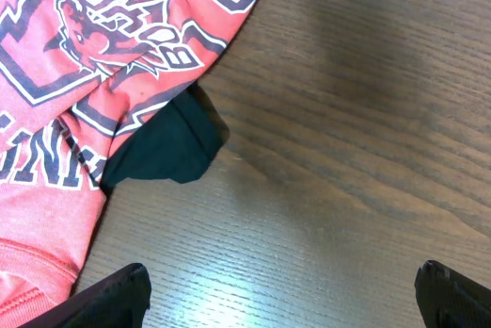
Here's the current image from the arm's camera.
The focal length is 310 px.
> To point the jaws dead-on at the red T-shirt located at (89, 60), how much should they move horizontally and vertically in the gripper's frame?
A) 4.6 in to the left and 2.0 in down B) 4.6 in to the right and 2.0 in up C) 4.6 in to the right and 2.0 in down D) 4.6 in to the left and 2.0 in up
D
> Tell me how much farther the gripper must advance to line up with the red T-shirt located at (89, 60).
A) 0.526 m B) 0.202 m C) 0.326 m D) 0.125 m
D
